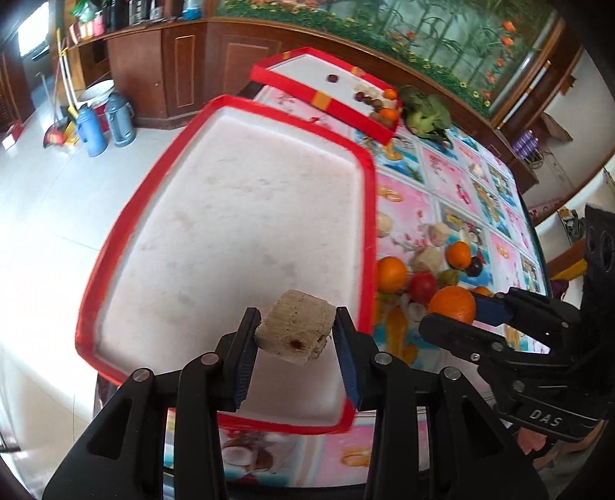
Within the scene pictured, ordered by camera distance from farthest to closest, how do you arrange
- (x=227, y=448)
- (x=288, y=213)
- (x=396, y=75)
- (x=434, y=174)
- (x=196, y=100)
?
(x=196, y=100)
(x=396, y=75)
(x=434, y=174)
(x=288, y=213)
(x=227, y=448)

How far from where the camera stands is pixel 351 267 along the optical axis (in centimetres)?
21.8

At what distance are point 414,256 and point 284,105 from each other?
0.912 ft

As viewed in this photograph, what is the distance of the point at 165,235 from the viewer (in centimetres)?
17.3

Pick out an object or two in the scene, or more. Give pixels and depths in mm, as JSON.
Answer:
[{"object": "leafy green vegetable", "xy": [425, 112], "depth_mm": 347}, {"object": "big red-rimmed white tray", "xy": [238, 216], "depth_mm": 201}, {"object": "beige sugarcane chunk", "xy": [295, 332], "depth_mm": 96}]

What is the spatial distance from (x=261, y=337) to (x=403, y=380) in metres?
0.059

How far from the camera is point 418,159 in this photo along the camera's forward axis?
0.352m

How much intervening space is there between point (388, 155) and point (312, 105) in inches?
5.75

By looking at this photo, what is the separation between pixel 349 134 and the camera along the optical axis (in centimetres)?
32.3

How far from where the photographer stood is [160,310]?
0.487ft

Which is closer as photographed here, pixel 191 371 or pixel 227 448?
pixel 191 371

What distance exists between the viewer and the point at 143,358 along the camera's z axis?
13.0 cm

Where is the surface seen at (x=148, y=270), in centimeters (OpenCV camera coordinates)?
(-11.3, 1.4, 15.7)

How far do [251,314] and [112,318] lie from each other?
11.9 cm

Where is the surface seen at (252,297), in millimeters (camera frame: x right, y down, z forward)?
(-33, 34, 176)

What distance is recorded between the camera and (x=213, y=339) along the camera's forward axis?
154 mm

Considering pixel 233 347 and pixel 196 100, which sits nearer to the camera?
pixel 233 347

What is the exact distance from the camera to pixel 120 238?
0.141 meters
